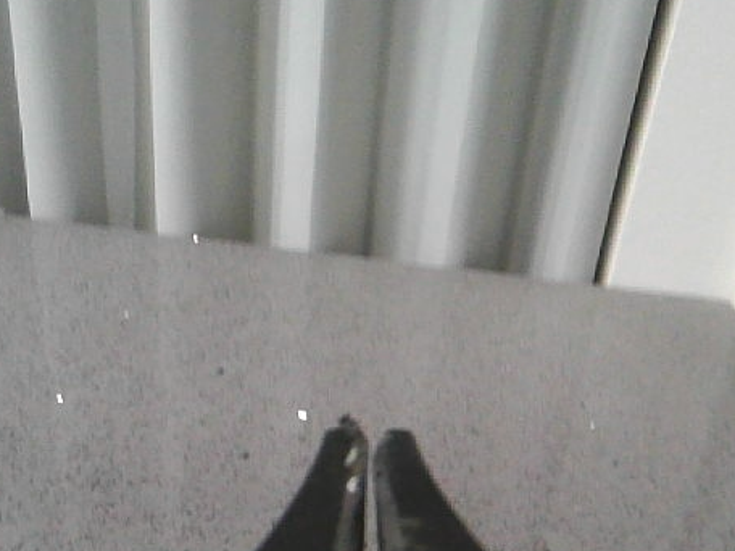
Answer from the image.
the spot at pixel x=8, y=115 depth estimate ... 73.2 cm
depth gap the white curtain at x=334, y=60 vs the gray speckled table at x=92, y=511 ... 24.1 cm
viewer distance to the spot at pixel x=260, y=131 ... 72.2 cm
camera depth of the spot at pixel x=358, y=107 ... 69.3 cm
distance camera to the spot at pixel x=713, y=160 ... 65.9 cm
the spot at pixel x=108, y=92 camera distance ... 71.3 cm
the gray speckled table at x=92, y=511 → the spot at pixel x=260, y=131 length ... 39.8 cm
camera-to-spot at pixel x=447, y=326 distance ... 63.3 cm
